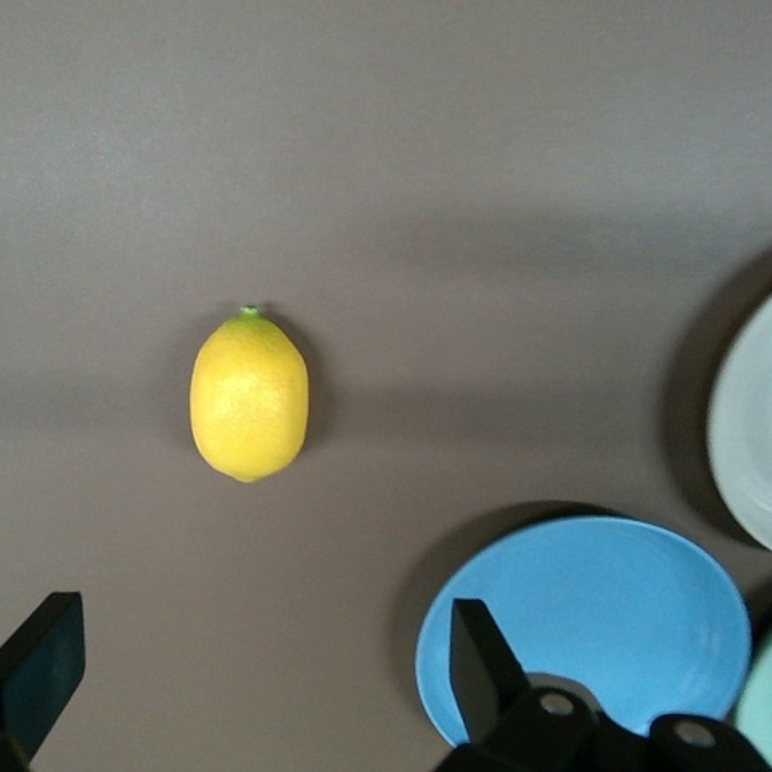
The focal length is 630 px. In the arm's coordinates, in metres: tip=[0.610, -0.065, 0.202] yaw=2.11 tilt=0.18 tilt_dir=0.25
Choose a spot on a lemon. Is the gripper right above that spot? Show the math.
Lemon: at (250, 399)
Where the gripper would land: (303, 432)
Offset right in the picture ≈ -0.024 m
Offset up in the picture ≈ 0.022 m
Picture right, in the arm's axes = (cos(yaw), sin(yaw)) = (cos(2.11), sin(2.11)) = (-0.513, 0.858)
Picture up, in the arm's axes = (-sin(yaw), cos(yaw)) = (-0.858, -0.513)
Move = offset right × picture right + offset up × picture up = -0.024 × (-0.513, 0.858) + 0.022 × (-0.858, -0.513) = (-0.007, -0.032) m
New position = tip + move = (0.610, -0.065) + (-0.007, -0.032) = (0.603, -0.097) m
Distance to move = √((-0.007)² + (-0.032)²) = 0.033 m
Lined up (within 0.02 m)? 0.033 ≥ 0.02, so no
